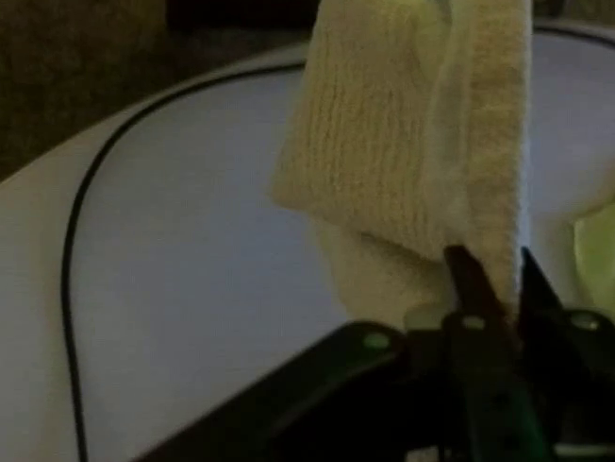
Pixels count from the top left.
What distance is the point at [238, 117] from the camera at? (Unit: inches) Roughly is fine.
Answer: 21 inches
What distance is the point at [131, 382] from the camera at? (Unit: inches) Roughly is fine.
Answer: 21 inches
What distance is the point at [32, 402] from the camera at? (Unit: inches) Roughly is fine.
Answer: 21 inches
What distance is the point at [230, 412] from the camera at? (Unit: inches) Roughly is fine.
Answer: 4 inches
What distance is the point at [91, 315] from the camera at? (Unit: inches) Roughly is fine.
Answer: 21 inches
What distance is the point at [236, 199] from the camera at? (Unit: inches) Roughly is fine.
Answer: 21 inches
